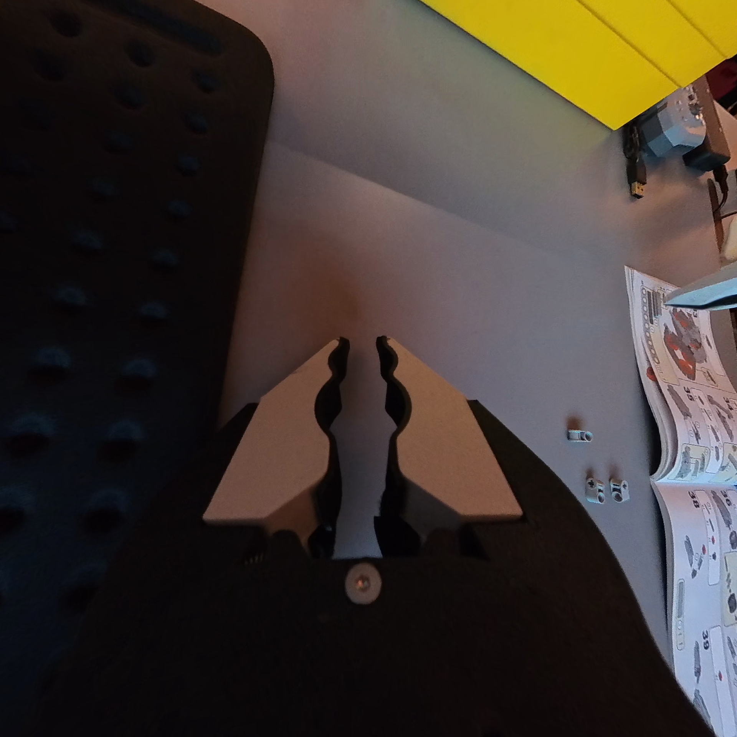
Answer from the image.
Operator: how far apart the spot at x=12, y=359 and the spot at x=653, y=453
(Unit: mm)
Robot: ~379 millimetres
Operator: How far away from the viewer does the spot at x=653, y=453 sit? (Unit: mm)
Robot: ~249 millimetres
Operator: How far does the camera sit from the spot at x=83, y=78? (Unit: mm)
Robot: ~117 millimetres
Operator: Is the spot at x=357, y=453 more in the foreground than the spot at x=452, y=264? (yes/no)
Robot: yes
